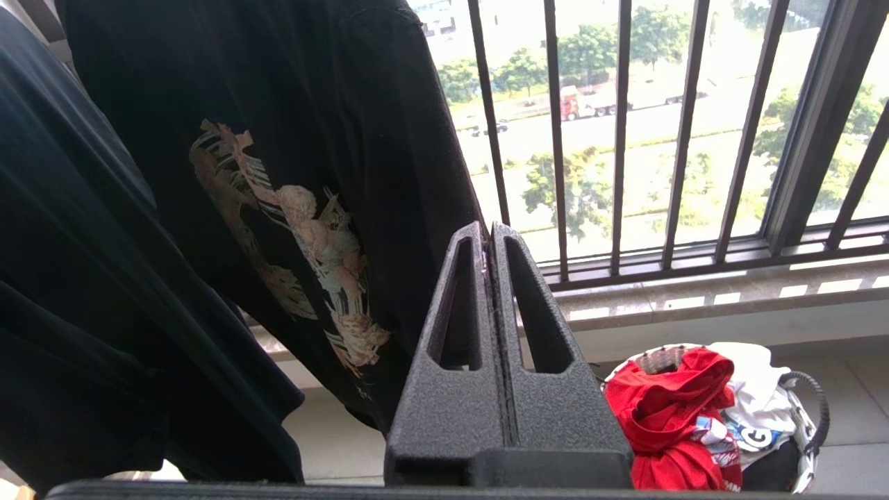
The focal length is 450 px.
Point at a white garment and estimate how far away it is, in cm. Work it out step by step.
Location: (758, 419)
Opposite edges: (744, 343), (769, 452)
Apparent size = √((769 - 744)² + (452 - 343)²) = 112 px
Real size ≈ 20.8 cm
Depth = focal length · real size / apparent size = 450 · 20.8 / 112 = 83.6 cm
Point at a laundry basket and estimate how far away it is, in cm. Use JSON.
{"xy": [662, 356], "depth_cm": 96.5}
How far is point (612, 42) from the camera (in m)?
0.816
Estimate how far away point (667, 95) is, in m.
0.880
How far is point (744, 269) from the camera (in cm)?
113.0
